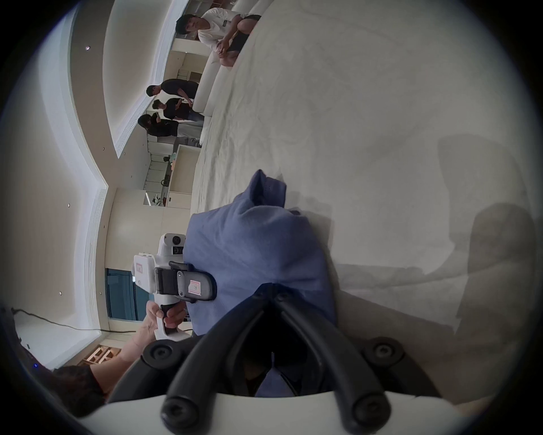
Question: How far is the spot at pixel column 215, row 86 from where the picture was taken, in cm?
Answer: 180.2

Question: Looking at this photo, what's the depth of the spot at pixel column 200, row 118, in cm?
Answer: 241.6

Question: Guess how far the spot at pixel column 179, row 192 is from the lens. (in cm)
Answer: 358.5

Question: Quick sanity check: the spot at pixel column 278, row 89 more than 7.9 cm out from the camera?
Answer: Yes

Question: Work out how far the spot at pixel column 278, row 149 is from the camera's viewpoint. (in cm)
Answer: 13.9

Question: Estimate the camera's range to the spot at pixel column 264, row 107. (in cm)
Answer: 16.1

